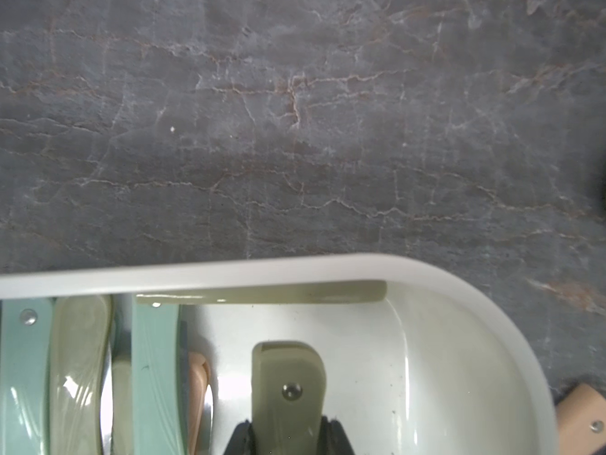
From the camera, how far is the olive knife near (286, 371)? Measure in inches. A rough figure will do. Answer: 3 in
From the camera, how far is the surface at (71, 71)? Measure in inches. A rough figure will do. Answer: 5 in
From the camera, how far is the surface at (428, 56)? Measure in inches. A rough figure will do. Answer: 6 in
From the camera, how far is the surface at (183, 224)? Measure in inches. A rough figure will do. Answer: 6 in
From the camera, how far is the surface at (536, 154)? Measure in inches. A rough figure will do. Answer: 6 in
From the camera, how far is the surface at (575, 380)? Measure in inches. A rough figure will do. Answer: 6 in
